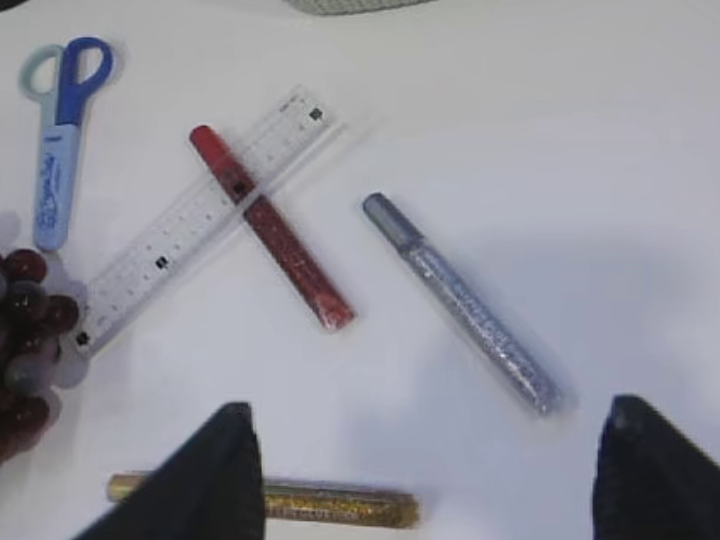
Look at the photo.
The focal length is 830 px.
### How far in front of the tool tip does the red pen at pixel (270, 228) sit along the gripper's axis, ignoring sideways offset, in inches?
10.0 inches

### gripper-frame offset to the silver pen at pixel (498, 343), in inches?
Right 1.3 inches, down 4.2 inches and forward 7.7 inches

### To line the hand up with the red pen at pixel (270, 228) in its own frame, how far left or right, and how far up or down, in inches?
Left 2.6 inches and down 3.0 inches

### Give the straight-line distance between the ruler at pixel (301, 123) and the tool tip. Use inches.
11.4 inches

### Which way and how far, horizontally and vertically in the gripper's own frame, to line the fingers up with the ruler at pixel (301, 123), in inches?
Left 2.1 inches and down 1.4 inches

